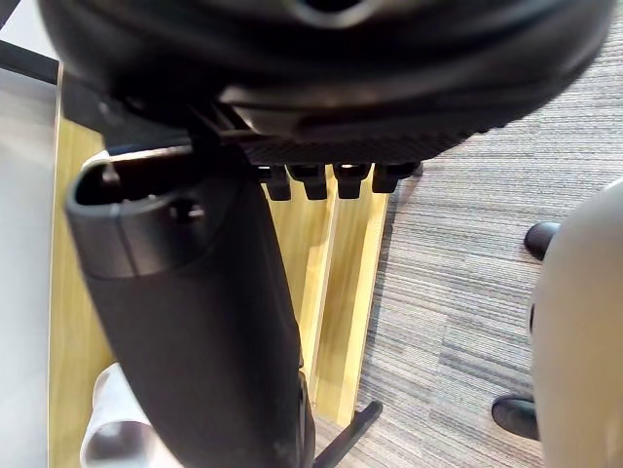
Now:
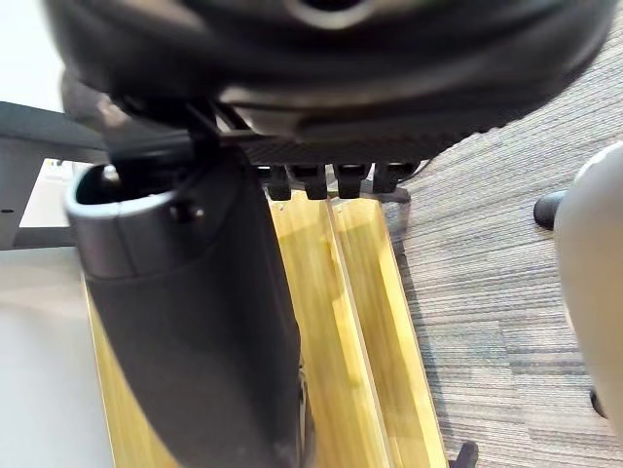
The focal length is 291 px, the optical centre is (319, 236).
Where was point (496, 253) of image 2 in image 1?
[475, 257]
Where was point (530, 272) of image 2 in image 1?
[495, 285]
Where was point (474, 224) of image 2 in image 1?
[468, 223]
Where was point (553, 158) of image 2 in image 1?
[571, 191]
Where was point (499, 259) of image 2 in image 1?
[474, 264]
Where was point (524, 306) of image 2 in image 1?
[475, 312]
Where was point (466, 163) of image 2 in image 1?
[490, 160]
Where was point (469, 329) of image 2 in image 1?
[419, 313]
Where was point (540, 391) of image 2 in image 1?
[455, 384]
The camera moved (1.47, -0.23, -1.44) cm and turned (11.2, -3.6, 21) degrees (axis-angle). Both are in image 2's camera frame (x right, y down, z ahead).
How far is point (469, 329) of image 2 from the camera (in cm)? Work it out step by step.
Same point in image 1: (419, 313)
Lens distortion: small
With the camera's turn undone = (419, 313) rotated by (-11.2, 3.6, -21) degrees = (481, 330)
Parallax in x = 481 - 469 = 12 px
Pixels from centre = 481 - 319 = 162 px
Depth = (focal length · move right - pixels from centre · move ahead) / parallax = (291 · 1.47 - 162 · (-1.44)) / 12 = (427.77 - (-233.28)) / 12 = 661.05 / 12 = 55.1 cm
